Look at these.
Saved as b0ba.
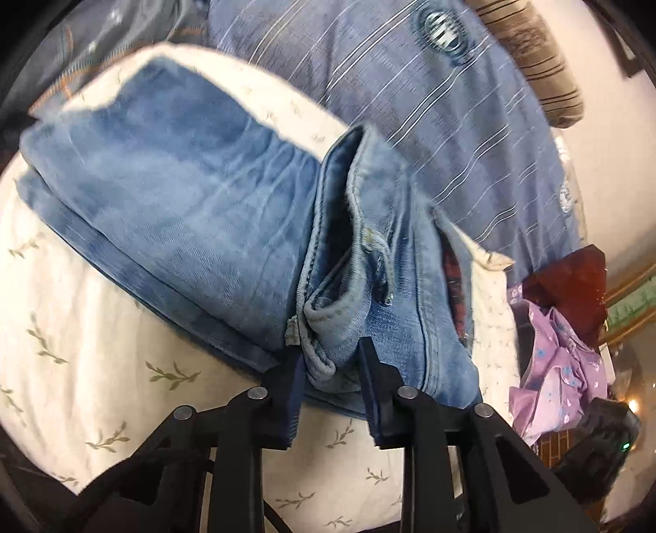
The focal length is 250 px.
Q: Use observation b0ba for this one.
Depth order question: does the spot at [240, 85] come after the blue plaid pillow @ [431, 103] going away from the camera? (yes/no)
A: No
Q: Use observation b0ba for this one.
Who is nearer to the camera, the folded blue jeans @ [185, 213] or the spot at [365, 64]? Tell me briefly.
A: The folded blue jeans @ [185, 213] is nearer.
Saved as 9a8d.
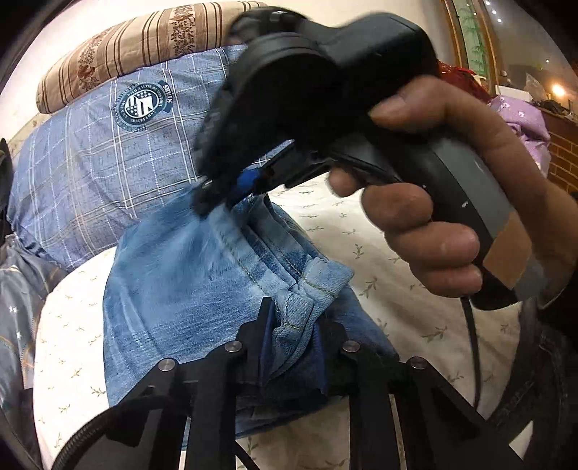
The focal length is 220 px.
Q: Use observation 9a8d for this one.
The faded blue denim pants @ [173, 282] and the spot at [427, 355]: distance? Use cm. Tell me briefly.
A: About 20.2 centimetres.
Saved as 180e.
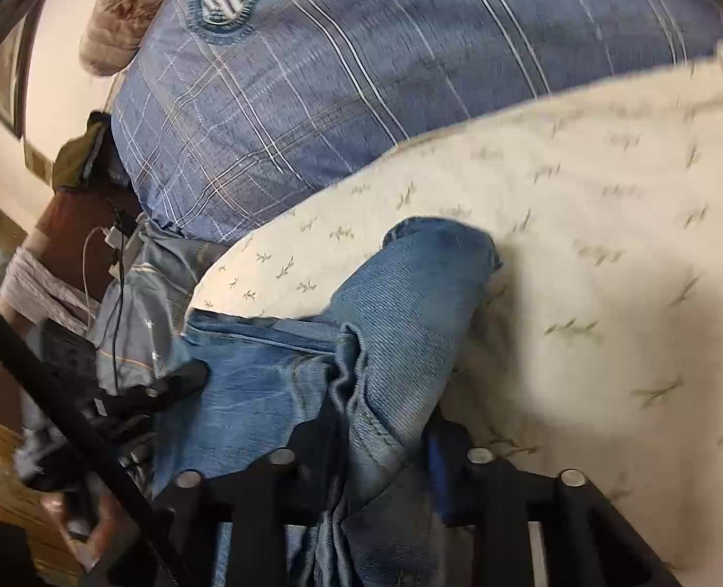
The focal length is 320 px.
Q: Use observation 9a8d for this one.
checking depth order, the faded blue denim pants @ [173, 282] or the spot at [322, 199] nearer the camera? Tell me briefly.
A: It's the faded blue denim pants @ [173, 282].
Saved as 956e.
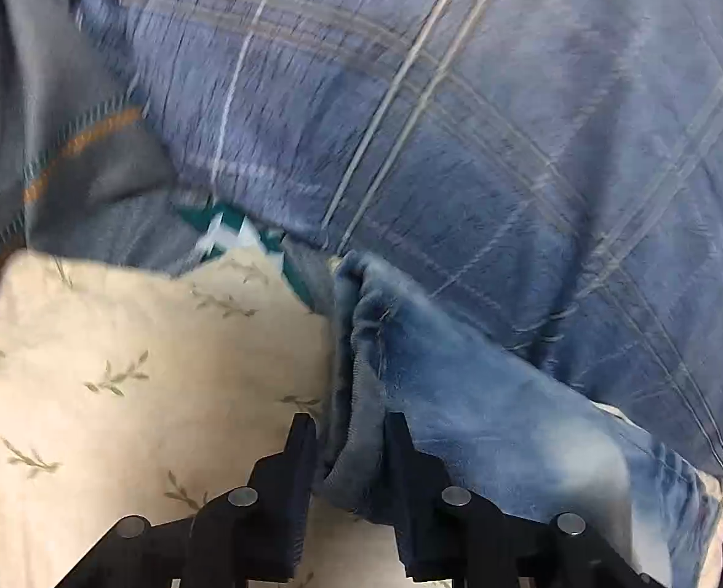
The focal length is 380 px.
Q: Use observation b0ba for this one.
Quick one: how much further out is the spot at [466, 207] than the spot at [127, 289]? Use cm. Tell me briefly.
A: Estimated 40.6 centimetres.
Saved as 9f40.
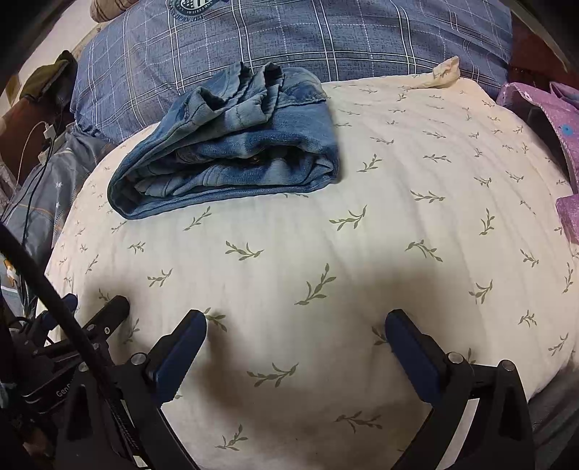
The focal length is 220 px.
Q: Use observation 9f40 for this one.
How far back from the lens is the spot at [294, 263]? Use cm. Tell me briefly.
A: Roughly 13.3 centimetres.
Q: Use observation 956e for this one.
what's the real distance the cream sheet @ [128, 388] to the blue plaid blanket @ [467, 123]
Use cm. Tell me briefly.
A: About 20.4 centimetres, straight-line.
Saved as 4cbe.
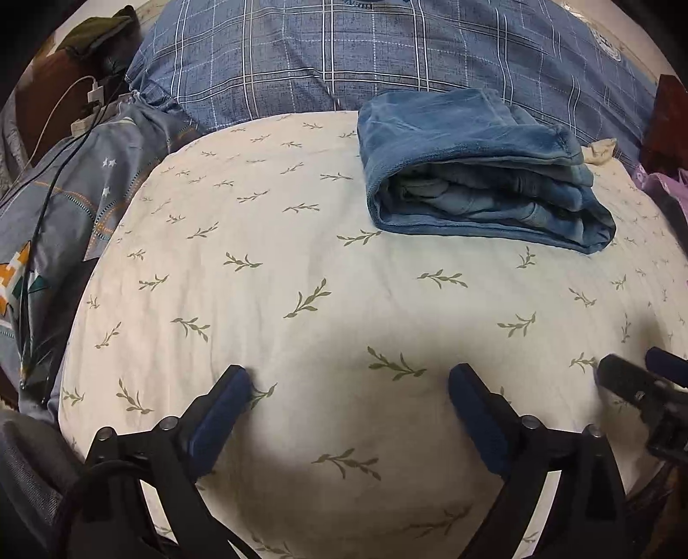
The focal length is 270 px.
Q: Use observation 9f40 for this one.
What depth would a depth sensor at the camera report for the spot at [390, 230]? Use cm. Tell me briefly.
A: It's about 13.2 centimetres away.
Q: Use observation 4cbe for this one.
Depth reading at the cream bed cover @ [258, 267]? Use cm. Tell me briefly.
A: That's 14.8 centimetres.
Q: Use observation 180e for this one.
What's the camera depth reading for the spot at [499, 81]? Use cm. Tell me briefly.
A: 22.9 centimetres or so.
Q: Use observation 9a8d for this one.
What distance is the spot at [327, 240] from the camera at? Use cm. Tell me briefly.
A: Around 25.7 centimetres.
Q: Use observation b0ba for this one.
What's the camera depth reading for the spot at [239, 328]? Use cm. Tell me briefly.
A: Close to 12.3 centimetres.
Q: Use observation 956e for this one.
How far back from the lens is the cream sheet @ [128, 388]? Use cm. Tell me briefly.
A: 12.0 centimetres from the camera.
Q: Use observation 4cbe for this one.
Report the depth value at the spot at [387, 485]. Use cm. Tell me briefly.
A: Close to 8.5 centimetres.
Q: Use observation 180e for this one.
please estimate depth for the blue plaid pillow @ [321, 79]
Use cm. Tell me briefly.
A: Somewhere near 29.9 centimetres.
